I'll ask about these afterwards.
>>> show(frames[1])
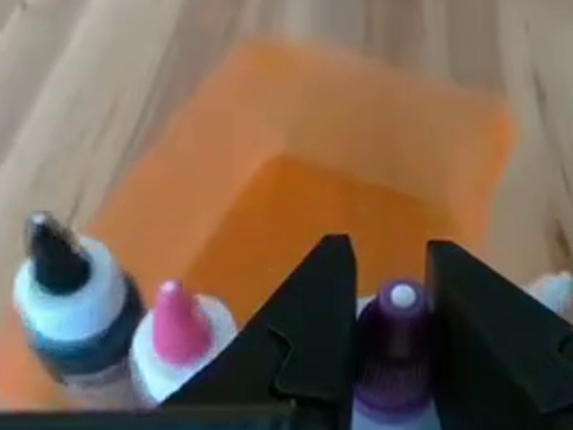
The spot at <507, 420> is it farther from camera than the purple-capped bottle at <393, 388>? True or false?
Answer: False.
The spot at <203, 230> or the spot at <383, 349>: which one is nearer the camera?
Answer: The spot at <383, 349>.
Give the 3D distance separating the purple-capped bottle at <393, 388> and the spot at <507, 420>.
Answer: 2.8 cm.
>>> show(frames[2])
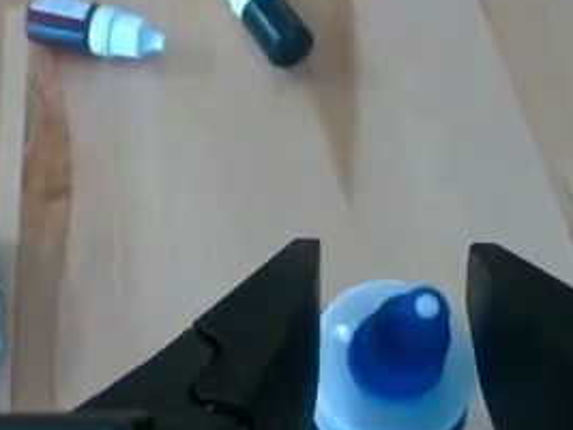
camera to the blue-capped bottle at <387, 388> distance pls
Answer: 10.4 cm.
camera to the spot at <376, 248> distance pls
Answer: 22.4 cm.
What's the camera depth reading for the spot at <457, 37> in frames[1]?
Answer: 40.9 cm.
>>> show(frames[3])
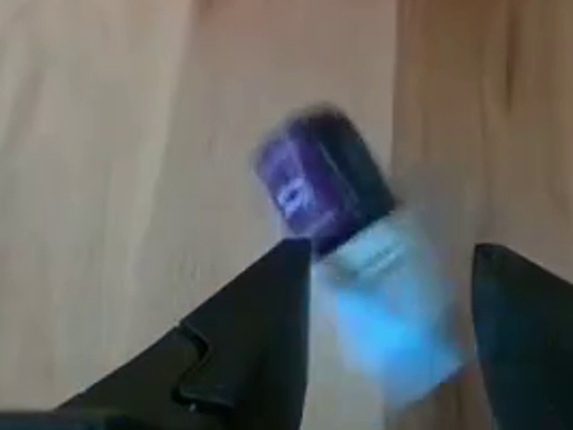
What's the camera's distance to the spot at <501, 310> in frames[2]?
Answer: 8.9 cm.
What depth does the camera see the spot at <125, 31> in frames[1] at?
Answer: 42.0 cm.
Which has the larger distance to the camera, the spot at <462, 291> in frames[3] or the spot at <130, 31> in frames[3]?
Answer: The spot at <130, 31> in frames[3].
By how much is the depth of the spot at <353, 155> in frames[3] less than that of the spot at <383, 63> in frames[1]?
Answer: 27.6 cm.
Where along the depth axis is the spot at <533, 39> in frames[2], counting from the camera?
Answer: 26.6 cm.
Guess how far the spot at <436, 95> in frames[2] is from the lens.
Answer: 25.2 cm.
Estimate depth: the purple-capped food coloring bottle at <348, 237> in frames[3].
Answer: 11.4 cm.
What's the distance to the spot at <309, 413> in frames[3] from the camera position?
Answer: 11.9 cm.
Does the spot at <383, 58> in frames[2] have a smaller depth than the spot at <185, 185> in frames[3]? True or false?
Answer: False.
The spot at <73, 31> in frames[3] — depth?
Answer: 14.6 cm.
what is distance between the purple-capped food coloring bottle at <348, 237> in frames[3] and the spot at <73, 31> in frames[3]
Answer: 7.6 cm.
